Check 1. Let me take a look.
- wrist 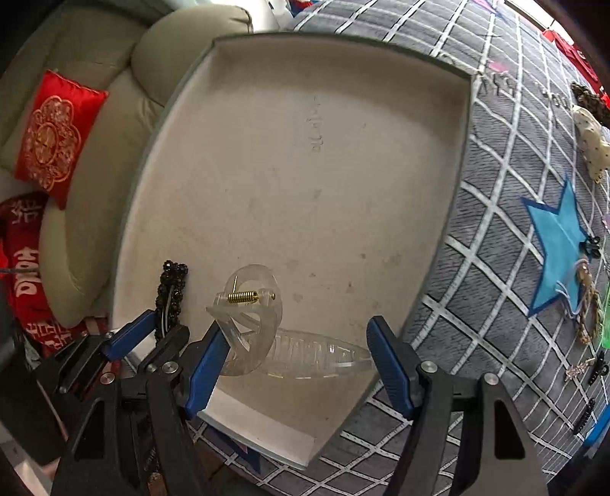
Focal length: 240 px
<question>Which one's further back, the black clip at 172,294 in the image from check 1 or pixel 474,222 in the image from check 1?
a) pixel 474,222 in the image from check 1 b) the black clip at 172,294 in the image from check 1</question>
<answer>b) the black clip at 172,294 in the image from check 1</answer>
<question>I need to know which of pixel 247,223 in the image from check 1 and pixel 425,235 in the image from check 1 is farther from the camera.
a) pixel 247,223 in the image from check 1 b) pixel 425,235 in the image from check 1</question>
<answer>a) pixel 247,223 in the image from check 1</answer>
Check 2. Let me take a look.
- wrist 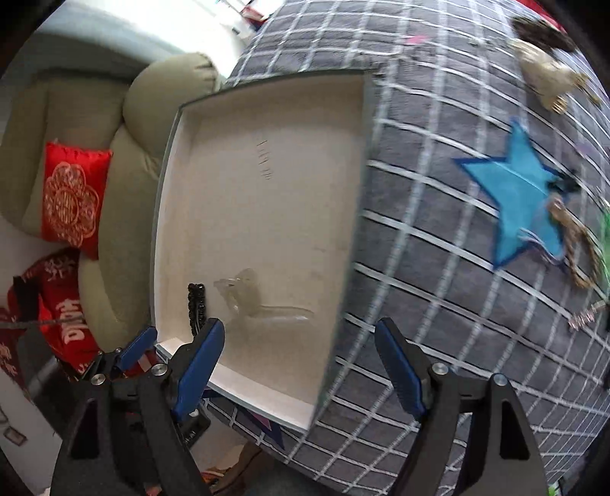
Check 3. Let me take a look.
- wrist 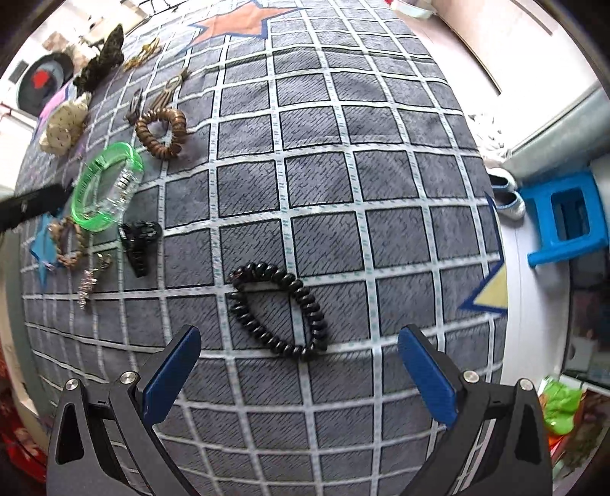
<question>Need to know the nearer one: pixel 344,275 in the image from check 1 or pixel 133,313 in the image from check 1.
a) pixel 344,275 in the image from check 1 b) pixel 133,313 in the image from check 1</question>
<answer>a) pixel 344,275 in the image from check 1</answer>
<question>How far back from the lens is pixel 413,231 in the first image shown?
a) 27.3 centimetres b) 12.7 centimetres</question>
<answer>b) 12.7 centimetres</answer>
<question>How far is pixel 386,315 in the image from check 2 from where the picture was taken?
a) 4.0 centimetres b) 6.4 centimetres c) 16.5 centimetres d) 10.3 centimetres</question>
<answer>c) 16.5 centimetres</answer>
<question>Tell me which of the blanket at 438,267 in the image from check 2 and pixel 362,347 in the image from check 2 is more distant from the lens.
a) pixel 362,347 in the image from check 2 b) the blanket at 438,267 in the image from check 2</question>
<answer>a) pixel 362,347 in the image from check 2</answer>
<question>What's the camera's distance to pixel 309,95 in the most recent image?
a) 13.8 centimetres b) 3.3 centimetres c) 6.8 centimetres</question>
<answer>a) 13.8 centimetres</answer>
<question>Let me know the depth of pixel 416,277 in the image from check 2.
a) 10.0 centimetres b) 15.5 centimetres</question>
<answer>b) 15.5 centimetres</answer>
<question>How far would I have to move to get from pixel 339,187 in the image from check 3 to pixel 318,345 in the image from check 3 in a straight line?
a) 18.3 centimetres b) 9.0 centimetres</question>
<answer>b) 9.0 centimetres</answer>
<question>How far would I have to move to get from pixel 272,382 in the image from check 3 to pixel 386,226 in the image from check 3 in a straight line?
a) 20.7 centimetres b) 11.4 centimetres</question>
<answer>b) 11.4 centimetres</answer>
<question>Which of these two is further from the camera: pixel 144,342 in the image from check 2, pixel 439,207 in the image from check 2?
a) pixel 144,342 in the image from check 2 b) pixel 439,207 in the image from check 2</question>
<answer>a) pixel 144,342 in the image from check 2</answer>
